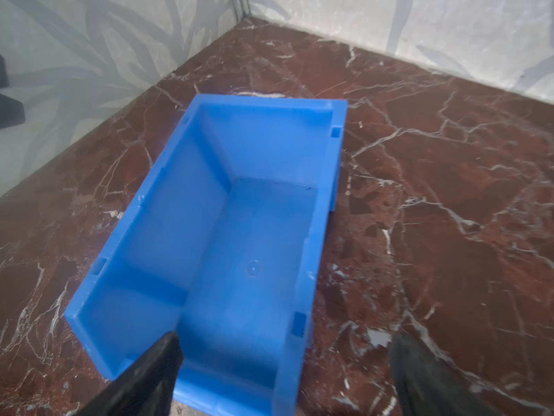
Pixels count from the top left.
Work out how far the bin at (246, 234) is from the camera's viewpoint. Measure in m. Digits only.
0.278
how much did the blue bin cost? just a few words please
can't tell from a photo
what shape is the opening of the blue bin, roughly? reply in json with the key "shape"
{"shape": "rectangle"}
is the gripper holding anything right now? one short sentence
no, its fingers are open with nothing held between them.
